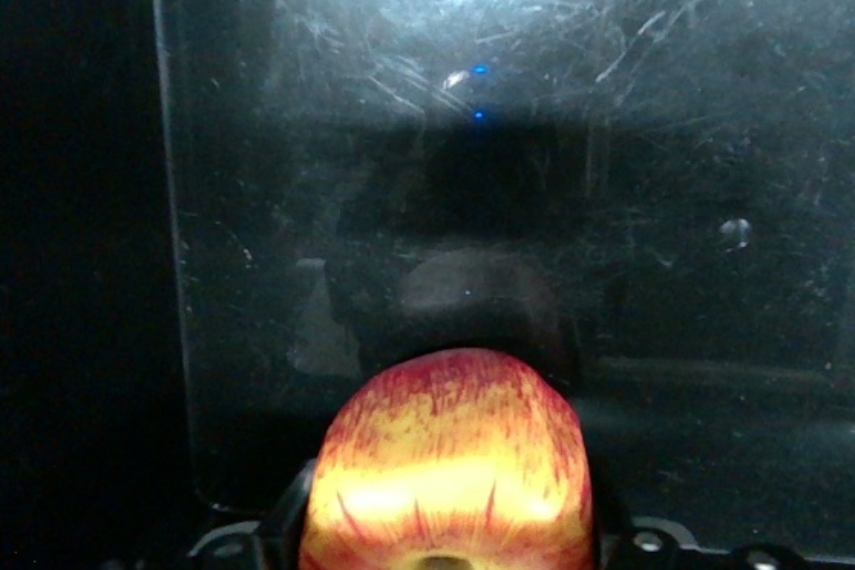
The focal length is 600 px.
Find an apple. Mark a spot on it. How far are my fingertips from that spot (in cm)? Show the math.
Where the fingertips would meet: pixel (457, 483), depth ≈ 16.4 cm
Apple: pixel (451, 504), depth ≈ 11.9 cm
Ahead = object depth − fingertip depth = 11.9 − 16.4 = -4.5 cm
Right of the fingertips ≈ 0.2 cm
Down from the fingertips ≈ -1.3 cm
Total distance = √(ahead² + right² + down²) = √((-4.5)² + 0.2² + (-1.3)²) = 4.7 cm
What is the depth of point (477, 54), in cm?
14.6
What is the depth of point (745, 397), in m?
0.18
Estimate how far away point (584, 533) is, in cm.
12.0
